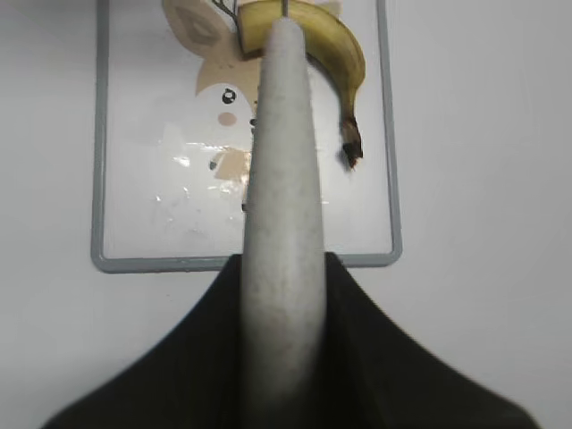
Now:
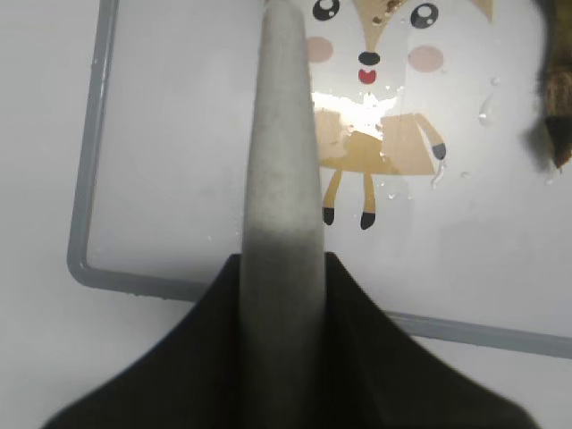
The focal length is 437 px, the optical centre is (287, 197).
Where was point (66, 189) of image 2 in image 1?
[81, 214]
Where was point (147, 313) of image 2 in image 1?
[143, 282]
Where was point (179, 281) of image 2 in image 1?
[163, 257]
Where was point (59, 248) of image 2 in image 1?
[79, 251]
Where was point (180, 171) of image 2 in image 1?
[156, 193]
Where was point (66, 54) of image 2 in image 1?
[72, 132]
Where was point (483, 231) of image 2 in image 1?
[325, 204]
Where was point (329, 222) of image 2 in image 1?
[247, 210]
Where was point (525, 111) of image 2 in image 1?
[335, 142]
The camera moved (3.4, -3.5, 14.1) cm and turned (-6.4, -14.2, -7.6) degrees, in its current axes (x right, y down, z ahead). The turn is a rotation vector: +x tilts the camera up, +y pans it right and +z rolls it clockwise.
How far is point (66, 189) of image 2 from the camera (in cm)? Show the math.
Match in image 1: (81, 214)
Lens distortion: small
With the camera's turn undone = (81, 214) rotated by (6.4, 14.2, 7.6) degrees = (204, 147)
Shift in x = 204 - 66 = 138 px
Pixels from centre = 204 - 287 = -83 px
Depth = (focal length * move right - pixels from centre * move ahead) / shift = (437 * 3.4 - (-83) * 14.1) / 138 = (1485.8 - (-1170.3)) / 138 = 2656.1 / 138 = 19.2 cm
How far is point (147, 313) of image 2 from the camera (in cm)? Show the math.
Match in image 1: (143, 282)
Lens distortion: small
With the camera's turn undone = (143, 282) rotated by (6.4, 14.2, 7.6) degrees = (251, 218)
Shift in x = 251 - 147 = 104 px
Pixels from centre = 251 - 287 = -36 px
Depth = (focal length * move right - pixels from centre * move ahead) / shift = (437 * 3.4 - (-36) * 14.1) / 104 = (1485.8 - (-507.6)) / 104 = 1993.4 / 104 = 19.2 cm
